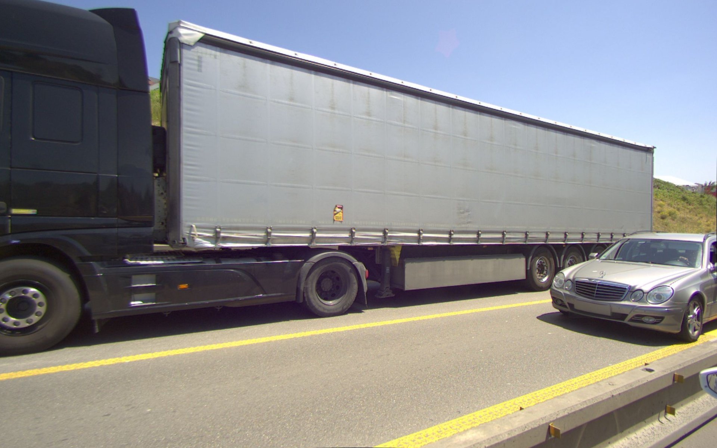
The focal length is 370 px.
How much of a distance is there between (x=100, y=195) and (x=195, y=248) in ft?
3.98

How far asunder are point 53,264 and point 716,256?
9504 mm

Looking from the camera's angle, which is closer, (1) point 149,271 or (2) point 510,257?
(1) point 149,271

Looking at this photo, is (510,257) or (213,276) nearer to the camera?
(213,276)

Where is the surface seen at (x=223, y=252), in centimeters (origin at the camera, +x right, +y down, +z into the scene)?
(-222, 40, 592)

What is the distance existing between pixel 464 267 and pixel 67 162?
21.8ft

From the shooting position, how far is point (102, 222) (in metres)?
4.39

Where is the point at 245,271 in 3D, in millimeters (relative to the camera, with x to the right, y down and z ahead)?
(-1660, 618, 5287)

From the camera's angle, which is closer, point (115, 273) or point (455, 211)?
point (115, 273)

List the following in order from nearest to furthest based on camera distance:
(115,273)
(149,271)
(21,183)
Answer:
(21,183) < (115,273) < (149,271)

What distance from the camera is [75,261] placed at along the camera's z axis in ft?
14.9

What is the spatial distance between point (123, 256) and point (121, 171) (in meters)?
0.99

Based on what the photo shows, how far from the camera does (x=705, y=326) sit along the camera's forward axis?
560cm

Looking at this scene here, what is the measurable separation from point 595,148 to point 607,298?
6.03 meters

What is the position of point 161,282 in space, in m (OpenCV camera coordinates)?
(-2.98, 0.80, 5.46)

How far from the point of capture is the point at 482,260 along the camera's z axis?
7930 millimetres

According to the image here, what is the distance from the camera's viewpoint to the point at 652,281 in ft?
17.9

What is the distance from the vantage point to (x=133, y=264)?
455cm

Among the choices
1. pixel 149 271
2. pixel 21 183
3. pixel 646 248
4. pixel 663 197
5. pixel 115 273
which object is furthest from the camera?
pixel 663 197

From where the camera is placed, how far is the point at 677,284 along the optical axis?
544 centimetres

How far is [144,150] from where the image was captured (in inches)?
175

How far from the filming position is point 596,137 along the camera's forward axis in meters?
10.0

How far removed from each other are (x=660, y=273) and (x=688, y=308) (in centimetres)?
56
